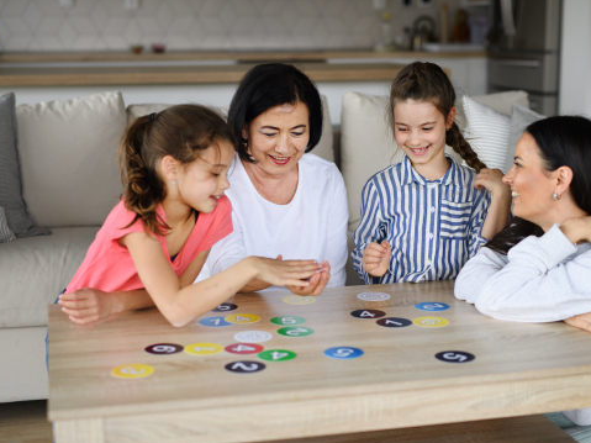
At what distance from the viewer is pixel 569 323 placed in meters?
1.26

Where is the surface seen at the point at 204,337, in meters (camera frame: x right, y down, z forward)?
(-0.16, 0.20, 1.22)

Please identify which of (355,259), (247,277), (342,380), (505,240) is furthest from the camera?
(355,259)

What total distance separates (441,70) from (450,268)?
19.6 inches

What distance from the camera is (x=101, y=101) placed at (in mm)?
2832

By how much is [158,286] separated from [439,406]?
545 mm

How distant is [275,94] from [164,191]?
18.0 inches

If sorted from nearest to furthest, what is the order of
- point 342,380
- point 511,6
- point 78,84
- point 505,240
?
point 342,380, point 505,240, point 78,84, point 511,6

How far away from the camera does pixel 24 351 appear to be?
2231 mm

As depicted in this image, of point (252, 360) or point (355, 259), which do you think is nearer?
point (252, 360)

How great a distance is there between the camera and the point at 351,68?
11.4ft

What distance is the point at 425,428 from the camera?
1.38 metres

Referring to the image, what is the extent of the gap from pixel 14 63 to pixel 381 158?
139 inches

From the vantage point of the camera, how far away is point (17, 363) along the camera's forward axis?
223 centimetres

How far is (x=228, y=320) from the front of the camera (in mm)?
1326

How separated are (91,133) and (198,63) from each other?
289cm

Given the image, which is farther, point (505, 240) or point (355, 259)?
point (355, 259)

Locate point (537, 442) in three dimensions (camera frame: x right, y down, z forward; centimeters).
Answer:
(46, 42, 131)

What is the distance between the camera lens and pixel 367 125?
289cm

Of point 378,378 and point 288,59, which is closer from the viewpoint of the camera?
point 378,378

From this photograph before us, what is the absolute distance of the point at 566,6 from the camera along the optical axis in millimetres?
4680

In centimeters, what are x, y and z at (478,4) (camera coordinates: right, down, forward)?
(160, -190, 603)

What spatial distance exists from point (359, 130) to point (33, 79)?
4.90 feet
